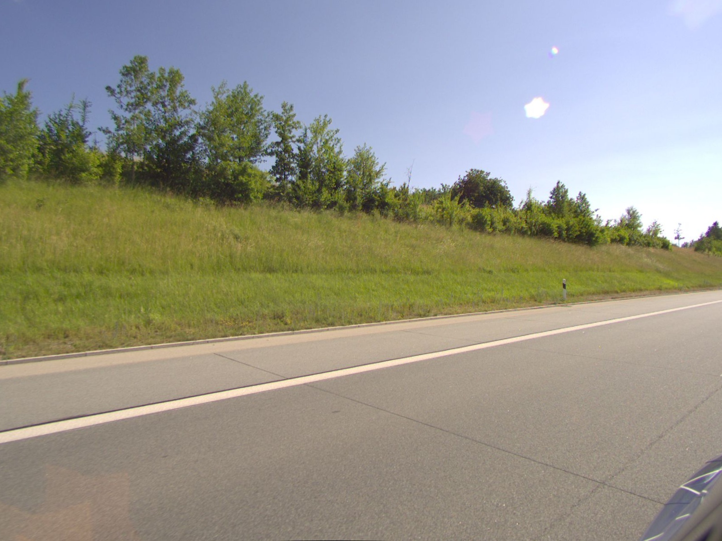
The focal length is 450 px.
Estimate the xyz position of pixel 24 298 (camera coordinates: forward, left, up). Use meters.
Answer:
(9.28, 7.28, -0.59)

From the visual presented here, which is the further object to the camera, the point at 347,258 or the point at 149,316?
the point at 347,258

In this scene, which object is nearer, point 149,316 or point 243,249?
point 149,316

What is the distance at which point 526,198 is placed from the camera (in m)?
42.4

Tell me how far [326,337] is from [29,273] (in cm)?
719

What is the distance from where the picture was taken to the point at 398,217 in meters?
28.6

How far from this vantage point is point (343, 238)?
20617 mm

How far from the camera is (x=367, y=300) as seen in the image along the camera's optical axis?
1524 cm

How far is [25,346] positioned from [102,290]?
2.82 meters

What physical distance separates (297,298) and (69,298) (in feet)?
19.3

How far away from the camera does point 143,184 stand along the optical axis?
18551 millimetres

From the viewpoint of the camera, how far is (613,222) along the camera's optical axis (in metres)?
57.5

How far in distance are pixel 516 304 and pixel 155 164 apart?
56.6 ft

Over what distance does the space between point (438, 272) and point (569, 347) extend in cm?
1196

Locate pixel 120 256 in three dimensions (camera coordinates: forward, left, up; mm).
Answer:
(12110, 6712, 364)

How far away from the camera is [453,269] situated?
2219 centimetres

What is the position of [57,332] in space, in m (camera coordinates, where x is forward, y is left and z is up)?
(8.58, 6.03, -1.20)

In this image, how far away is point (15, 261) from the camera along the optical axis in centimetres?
1020

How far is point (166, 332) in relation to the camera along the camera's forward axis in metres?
9.58

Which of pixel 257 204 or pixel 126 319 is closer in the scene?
pixel 126 319

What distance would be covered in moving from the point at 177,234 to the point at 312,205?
11216mm

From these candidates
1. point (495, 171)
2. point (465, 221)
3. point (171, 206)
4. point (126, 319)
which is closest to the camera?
point (126, 319)

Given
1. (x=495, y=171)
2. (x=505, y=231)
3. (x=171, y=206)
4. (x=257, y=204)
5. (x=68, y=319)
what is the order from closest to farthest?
(x=68, y=319) < (x=171, y=206) < (x=257, y=204) < (x=505, y=231) < (x=495, y=171)
